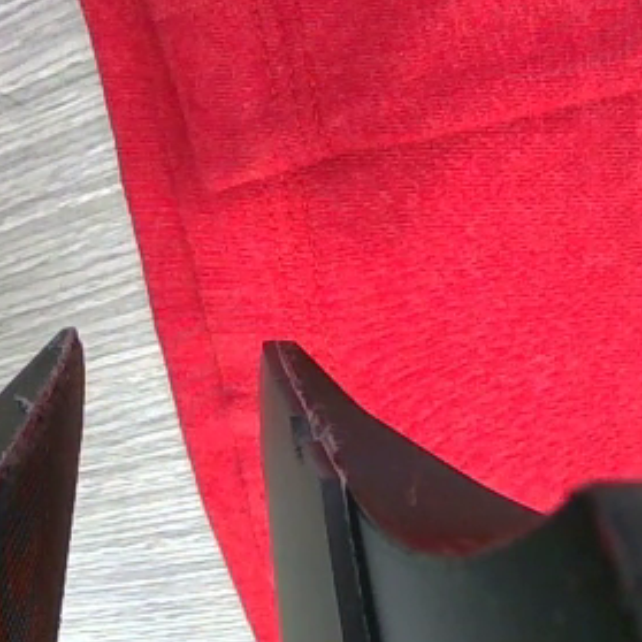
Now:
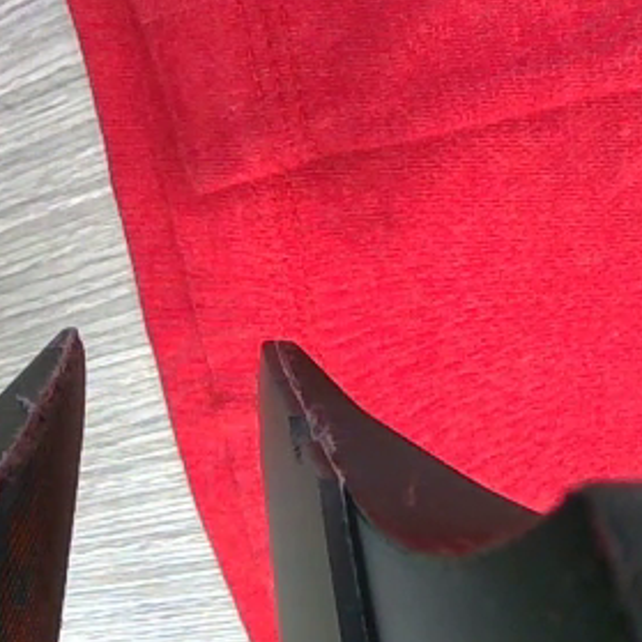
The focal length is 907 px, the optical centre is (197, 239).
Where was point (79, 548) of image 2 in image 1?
[84, 547]
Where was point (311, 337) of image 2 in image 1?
[321, 336]
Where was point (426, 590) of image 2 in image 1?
on the gripper
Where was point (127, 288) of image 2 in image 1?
[136, 286]
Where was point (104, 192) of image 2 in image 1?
[114, 189]
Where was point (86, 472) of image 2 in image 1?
[91, 471]
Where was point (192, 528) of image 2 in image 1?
[198, 527]
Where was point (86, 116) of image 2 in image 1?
[96, 112]
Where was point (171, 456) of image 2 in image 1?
[178, 455]
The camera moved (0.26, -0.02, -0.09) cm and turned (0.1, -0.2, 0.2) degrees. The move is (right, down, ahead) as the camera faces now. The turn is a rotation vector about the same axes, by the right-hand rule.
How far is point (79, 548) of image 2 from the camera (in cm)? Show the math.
Same point in image 1: (84, 547)
Lens distortion: small
With the camera's turn undone = (84, 547) rotated by (-0.1, 0.2, -0.2) degrees = (88, 549)
Disparity in x = 88 - 79 = 9 px, too small to triangulate
Estimated depth ~ 23.4 cm
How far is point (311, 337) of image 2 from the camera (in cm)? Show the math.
Same point in image 1: (321, 336)
Lens distortion: small
With the camera's turn undone = (321, 336) rotated by (-0.1, 0.2, -0.2) degrees = (325, 337)
Disparity in x = 325 - 311 = 14 px
Pixels from centre = 325 - 197 = 128 px
Depth = (focal length * move right - pixels from centre * move ahead) / disparity = (907 * 0.26 - 128 * (-0.09)) / 14 = (235.82 - (-11.52)) / 14 = 247.34 / 14 = 17.7 cm
